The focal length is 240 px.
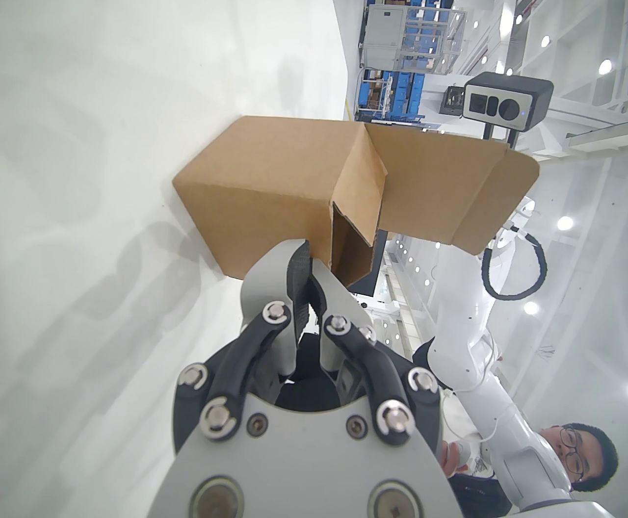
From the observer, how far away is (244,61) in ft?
0.493

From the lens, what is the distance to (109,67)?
2.91 inches

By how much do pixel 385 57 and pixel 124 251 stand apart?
22.934 ft

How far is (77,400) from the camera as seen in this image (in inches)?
3.21

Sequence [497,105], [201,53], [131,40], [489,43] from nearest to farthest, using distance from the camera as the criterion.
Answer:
[131,40]
[201,53]
[497,105]
[489,43]

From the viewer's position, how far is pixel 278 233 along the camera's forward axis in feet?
0.404

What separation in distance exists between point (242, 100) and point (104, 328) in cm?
15.8

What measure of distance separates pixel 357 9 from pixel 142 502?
5.987 m

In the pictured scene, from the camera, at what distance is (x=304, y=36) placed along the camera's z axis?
24.2 cm

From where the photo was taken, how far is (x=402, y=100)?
623.4 cm

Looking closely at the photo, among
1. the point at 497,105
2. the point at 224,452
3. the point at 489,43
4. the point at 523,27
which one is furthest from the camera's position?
the point at 489,43

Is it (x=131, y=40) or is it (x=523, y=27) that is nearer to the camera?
(x=131, y=40)

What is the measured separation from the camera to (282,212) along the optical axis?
0.372 ft

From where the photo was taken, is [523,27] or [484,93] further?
[523,27]

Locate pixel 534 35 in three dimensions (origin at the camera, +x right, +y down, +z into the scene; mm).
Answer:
(5016, -4997, 4323)

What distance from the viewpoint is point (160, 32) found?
89 mm

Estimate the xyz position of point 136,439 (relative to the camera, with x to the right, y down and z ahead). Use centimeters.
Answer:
(-8.7, 9.1, 11.2)

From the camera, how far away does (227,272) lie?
6.48 inches

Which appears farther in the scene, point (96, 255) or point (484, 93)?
point (484, 93)

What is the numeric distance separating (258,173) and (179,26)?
74mm

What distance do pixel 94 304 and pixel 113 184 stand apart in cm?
4.6

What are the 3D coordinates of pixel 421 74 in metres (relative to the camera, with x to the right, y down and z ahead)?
(2.992, -4.886, 5.809)

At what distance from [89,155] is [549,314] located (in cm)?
732.2
